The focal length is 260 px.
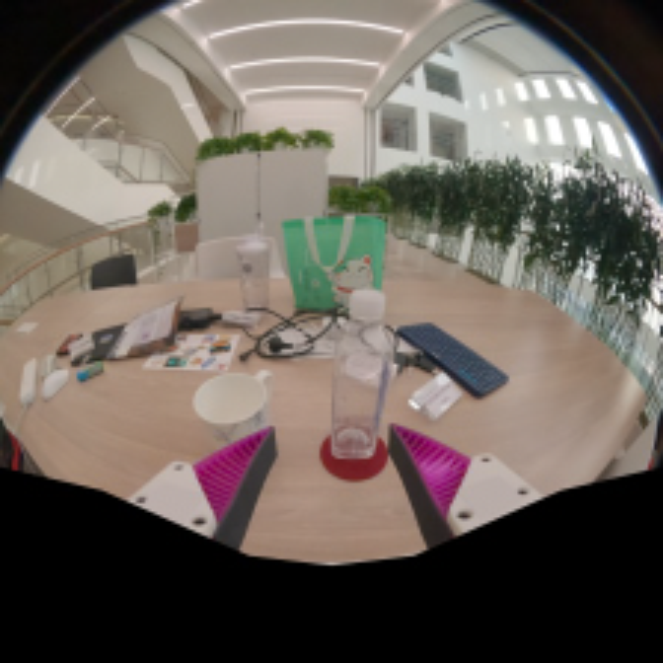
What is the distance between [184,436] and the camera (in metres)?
0.311

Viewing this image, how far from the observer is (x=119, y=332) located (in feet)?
1.783

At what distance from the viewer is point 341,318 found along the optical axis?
0.647 meters

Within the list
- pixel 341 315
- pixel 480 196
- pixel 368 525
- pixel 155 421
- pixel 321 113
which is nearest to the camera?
pixel 368 525

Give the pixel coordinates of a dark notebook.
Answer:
[108, 341]

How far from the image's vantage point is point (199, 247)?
1.026 meters

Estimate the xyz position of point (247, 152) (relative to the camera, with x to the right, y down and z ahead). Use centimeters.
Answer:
(-101.4, -209.4, 238.4)

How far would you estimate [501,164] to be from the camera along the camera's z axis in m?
1.919

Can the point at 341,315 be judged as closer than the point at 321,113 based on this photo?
Yes

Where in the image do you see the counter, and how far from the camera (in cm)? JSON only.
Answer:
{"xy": [534, 415], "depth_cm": 34.9}

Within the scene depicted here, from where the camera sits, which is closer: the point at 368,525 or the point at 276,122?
the point at 368,525

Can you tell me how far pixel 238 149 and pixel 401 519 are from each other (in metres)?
3.398

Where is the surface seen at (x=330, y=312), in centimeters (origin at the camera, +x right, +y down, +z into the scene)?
(-0.9, -4.9, 70.9)

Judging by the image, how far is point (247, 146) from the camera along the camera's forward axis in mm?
2358

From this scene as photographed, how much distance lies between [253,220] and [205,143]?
1.289 metres

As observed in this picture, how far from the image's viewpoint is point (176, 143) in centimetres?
379.5

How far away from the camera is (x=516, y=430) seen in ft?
1.069

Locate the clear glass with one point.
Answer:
[359, 401]

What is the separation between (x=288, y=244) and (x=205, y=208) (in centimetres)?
263.6

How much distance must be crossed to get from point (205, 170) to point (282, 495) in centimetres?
327.0
